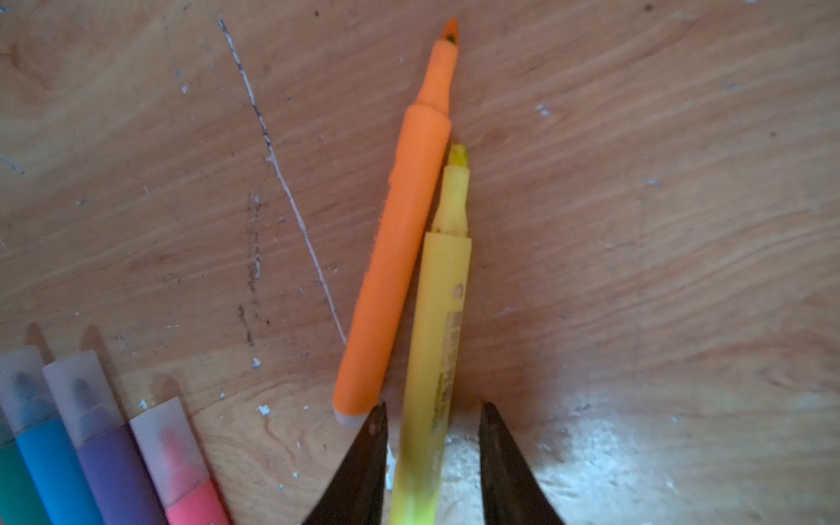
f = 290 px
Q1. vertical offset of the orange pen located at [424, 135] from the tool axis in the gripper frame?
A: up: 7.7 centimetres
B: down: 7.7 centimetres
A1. A

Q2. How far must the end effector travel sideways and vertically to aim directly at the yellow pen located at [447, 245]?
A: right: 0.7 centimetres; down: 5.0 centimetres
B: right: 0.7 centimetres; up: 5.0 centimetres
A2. B

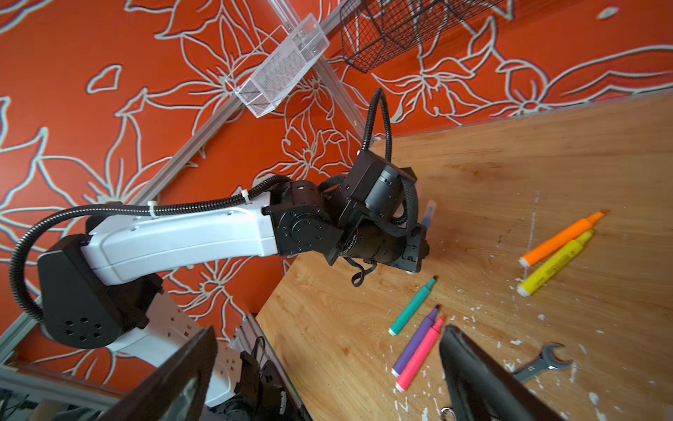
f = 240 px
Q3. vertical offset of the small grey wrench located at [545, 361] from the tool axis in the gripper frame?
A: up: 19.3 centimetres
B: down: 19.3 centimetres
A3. B

